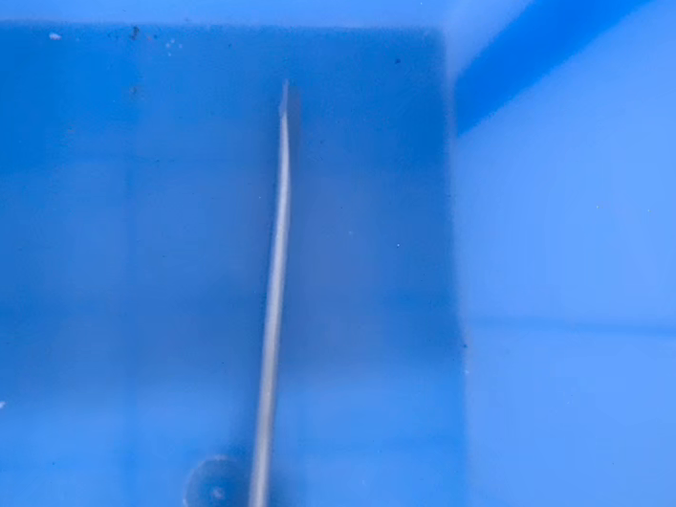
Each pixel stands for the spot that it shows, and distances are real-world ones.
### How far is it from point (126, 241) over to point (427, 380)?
8.0 centimetres

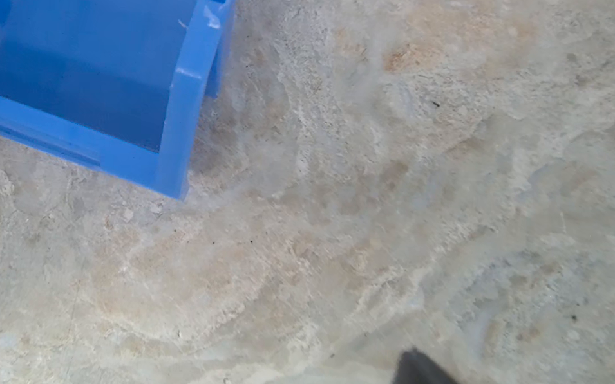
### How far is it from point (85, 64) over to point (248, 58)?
9.8 centimetres

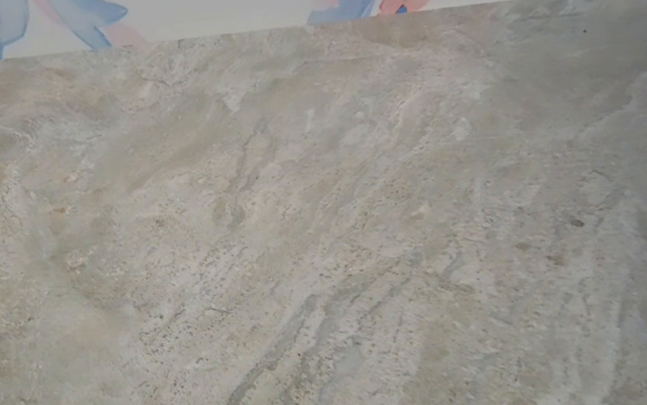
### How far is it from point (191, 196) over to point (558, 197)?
17.8 centimetres

